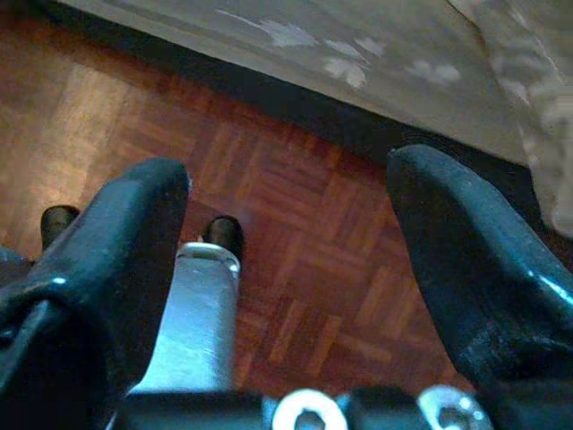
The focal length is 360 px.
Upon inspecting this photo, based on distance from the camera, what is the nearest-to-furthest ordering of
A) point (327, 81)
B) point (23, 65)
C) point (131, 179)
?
point (131, 179)
point (327, 81)
point (23, 65)

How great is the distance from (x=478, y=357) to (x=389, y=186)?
51 mm

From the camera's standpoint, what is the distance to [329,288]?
0.672 metres

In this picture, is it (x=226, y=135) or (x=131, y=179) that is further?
(x=226, y=135)

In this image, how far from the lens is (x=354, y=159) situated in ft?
2.176

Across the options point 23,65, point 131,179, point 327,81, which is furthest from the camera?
point 23,65

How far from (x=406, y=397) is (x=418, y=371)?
73.9 centimetres

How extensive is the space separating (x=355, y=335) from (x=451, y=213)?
2.186 feet

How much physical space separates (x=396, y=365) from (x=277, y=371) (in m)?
0.232

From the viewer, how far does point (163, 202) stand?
0.251 ft

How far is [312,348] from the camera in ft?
2.221

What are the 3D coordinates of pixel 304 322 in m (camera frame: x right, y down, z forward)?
(0.042, 0.210, 0.674)

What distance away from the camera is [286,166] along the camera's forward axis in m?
0.652

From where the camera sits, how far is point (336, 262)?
672mm

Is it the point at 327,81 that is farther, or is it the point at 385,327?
the point at 385,327

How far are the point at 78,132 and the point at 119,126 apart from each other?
0.240 ft

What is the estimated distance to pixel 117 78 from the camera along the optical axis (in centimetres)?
62.7

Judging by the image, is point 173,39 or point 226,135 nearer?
point 173,39

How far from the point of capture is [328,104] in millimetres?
472

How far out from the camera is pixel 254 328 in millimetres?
669

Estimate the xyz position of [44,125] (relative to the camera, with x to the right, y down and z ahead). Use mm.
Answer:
(-420, -151, 631)

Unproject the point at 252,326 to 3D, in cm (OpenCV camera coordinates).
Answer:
(-5.5, 21.5, 66.9)

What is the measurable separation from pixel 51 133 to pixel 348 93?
1.747ft
